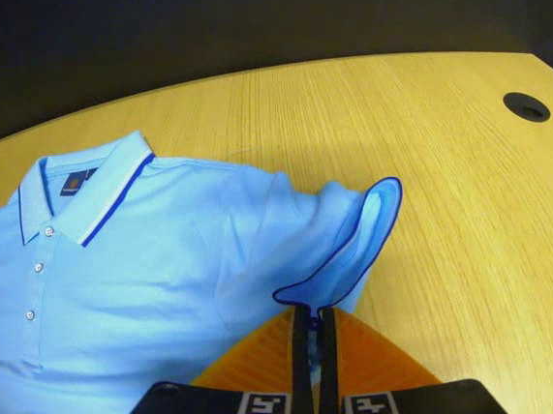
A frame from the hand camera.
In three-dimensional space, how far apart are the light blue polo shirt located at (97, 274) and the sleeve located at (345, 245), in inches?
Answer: 6.8
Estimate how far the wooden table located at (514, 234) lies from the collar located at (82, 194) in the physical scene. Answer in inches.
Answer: 13.2
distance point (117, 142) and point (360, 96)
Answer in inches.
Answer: 9.4
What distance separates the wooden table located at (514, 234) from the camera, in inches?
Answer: 6.5
